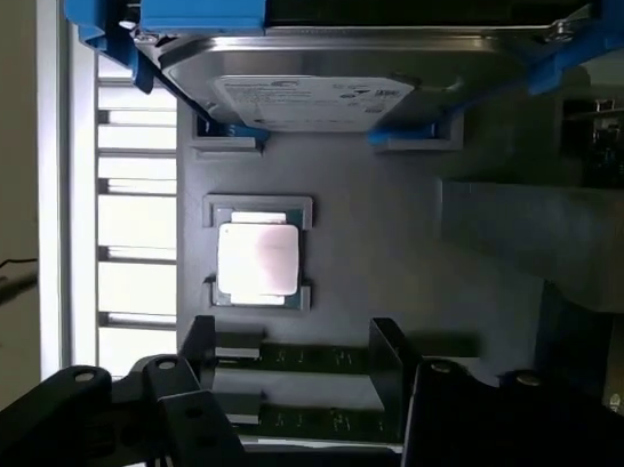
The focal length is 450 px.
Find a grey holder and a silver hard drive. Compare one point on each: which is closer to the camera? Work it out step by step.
Grey holder: pixel (306, 209), depth ≈ 23.6 cm
Silver hard drive: pixel (316, 88), depth ≈ 13.7 cm
Depths: 13.7 < 23.6
Closer to the camera: silver hard drive
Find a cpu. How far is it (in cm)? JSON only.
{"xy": [258, 263], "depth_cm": 23.6}
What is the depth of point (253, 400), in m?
0.248
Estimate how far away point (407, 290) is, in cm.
24.5
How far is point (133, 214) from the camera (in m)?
0.261
